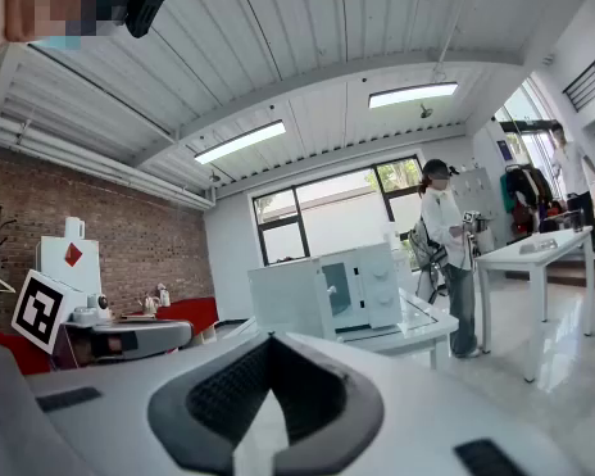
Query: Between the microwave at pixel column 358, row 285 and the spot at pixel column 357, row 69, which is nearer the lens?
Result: The microwave at pixel column 358, row 285
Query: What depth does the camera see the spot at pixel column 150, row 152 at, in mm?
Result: ~1996 mm
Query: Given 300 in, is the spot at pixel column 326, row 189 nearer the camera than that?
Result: Yes
